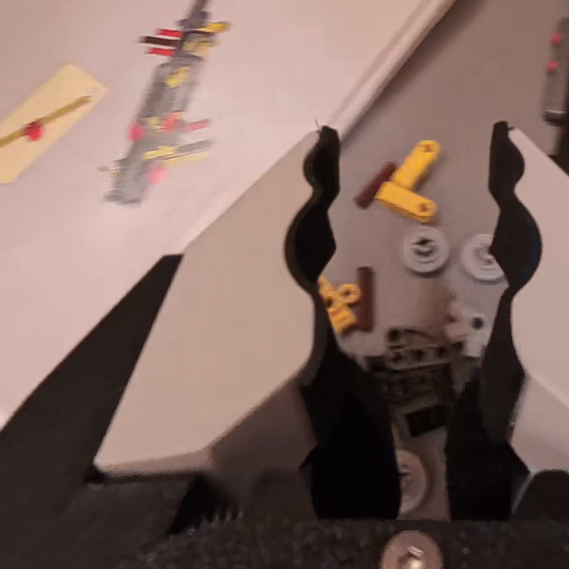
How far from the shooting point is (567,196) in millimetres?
96

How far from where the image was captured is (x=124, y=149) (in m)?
0.243

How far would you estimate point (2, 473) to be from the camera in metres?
0.075

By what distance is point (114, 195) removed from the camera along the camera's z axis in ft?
0.784

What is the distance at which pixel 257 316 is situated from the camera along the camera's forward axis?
87 mm

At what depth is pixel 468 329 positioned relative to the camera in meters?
0.188

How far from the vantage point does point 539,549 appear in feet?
0.168
